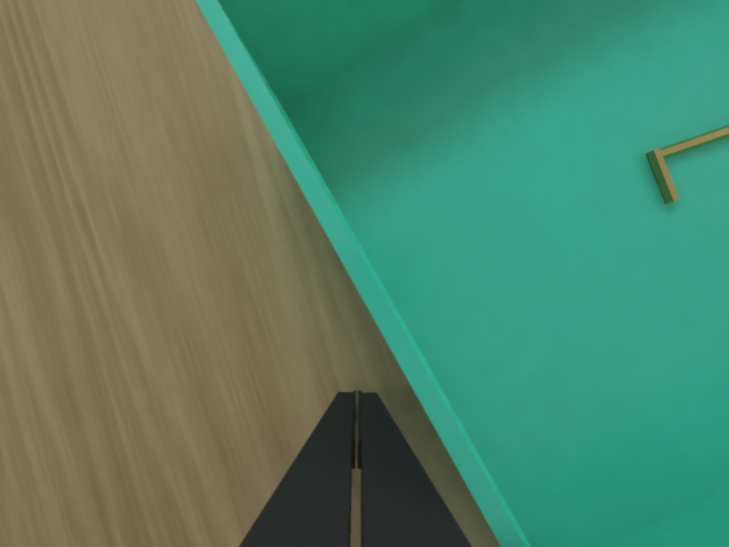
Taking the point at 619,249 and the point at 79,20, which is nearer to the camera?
the point at 619,249

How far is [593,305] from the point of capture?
11.2 centimetres

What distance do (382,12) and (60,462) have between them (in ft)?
0.673

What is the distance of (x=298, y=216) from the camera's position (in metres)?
0.124

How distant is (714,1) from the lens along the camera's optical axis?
112 mm

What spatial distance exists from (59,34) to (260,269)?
5.15 inches

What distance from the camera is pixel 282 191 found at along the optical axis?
125mm

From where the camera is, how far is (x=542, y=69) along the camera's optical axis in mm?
116

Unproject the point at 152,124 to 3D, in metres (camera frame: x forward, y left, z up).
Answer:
(0.130, 0.085, 0.060)

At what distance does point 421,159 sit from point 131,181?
0.379ft

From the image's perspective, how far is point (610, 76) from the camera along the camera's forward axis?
114 millimetres

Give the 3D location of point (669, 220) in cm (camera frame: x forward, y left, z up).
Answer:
(11.1, -10.5, 1.8)

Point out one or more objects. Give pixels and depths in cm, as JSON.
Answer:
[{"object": "hex key", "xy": [674, 150], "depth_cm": 10.8}]

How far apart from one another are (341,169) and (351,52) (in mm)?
40

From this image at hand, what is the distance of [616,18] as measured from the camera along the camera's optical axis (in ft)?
0.375

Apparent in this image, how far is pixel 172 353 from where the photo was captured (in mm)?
126

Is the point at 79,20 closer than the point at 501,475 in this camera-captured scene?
No
